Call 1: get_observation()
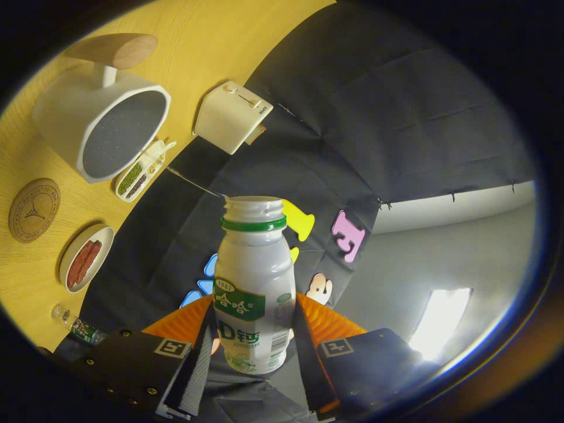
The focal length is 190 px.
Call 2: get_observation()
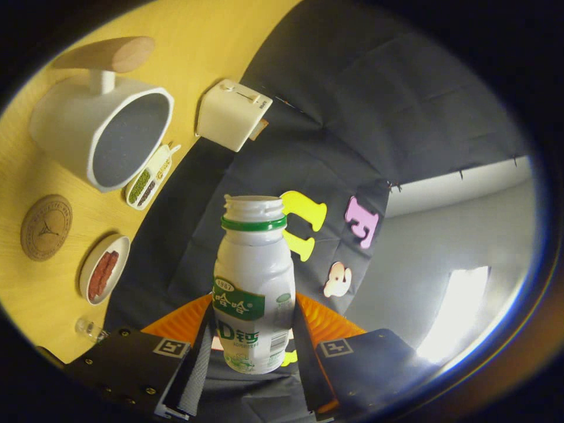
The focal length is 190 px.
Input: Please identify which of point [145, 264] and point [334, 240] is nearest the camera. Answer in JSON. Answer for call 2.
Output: {"answer": "point [145, 264]"}
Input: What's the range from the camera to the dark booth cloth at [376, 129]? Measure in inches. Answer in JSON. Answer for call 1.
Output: {"answer_in": 37.4}
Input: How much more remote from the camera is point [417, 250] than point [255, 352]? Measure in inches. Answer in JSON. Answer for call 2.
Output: {"answer_in": 56.6}
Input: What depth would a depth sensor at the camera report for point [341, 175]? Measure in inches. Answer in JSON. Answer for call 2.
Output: {"answer_in": 45.3}
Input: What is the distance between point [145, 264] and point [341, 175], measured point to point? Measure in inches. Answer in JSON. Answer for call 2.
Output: {"answer_in": 45.9}
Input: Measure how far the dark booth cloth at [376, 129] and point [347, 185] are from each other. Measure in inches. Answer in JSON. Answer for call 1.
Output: {"answer_in": 19.3}
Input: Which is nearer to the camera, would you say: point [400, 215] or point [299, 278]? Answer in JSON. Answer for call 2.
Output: {"answer": "point [299, 278]"}
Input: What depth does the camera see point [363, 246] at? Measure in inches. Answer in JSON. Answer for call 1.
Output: {"answer_in": 51.0}
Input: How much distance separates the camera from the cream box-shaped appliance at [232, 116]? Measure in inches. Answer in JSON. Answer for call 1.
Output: {"answer_in": 16.7}
